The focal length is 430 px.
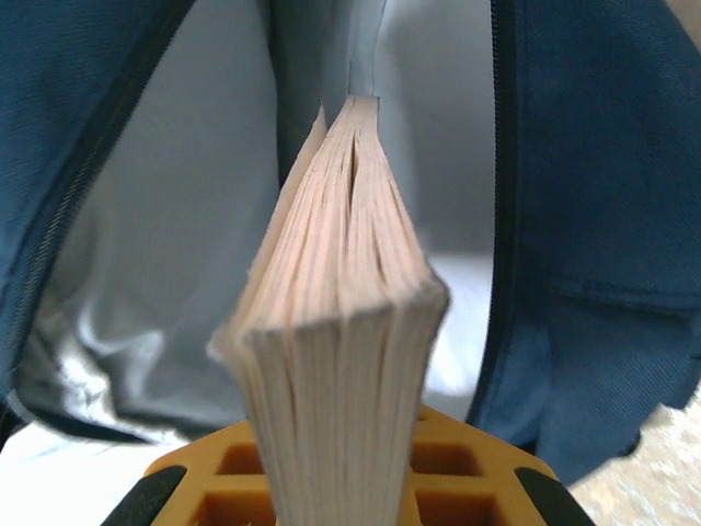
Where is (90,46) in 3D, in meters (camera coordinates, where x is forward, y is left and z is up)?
(0.102, 0.063, 0.052)

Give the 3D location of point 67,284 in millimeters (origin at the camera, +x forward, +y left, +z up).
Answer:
(145, 97, -8)

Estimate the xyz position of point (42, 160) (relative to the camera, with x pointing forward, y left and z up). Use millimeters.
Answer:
(107, 78, 26)

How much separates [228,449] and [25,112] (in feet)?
0.31

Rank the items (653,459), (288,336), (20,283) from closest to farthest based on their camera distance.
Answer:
(288,336)
(20,283)
(653,459)

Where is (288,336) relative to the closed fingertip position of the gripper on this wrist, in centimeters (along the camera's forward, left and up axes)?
(-4.1, 0.9, 2.7)

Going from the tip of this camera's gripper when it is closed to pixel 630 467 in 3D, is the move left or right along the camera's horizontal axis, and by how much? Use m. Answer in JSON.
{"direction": "right", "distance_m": 0.139}

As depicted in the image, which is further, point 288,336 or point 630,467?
point 630,467

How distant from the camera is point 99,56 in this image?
0.10 metres

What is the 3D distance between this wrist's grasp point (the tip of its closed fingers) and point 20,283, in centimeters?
10.2

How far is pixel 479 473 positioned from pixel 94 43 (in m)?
0.12

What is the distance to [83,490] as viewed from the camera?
2.137 feet

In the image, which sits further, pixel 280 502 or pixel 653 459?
pixel 653 459

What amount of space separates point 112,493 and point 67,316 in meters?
0.68

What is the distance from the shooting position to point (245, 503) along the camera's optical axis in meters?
0.06

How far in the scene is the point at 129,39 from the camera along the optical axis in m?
0.11

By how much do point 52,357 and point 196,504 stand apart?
12.7 centimetres

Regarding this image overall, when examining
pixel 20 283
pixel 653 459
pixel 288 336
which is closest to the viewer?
pixel 288 336

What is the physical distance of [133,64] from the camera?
4.28 inches

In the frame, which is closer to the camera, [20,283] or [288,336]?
[288,336]

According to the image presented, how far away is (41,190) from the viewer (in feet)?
0.36

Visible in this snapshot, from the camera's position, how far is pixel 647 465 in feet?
0.67

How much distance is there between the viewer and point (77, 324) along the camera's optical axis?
149 millimetres

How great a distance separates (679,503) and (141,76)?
275 millimetres

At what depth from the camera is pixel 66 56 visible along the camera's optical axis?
0.331ft

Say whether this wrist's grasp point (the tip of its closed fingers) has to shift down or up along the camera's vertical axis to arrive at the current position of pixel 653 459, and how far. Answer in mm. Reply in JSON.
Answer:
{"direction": "down", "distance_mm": 58}

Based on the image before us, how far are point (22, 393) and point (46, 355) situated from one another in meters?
0.02
